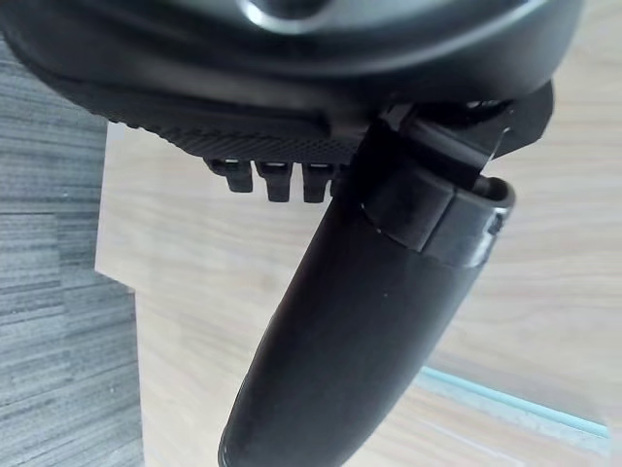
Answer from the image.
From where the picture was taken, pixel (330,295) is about 6.2 cm away.
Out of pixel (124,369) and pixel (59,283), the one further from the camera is pixel (124,369).
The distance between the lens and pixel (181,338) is 44.0 cm.
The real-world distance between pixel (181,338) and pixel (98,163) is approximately 38.6 cm.
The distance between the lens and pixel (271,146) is 7.3 cm.
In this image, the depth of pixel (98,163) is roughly 55.9 cm.
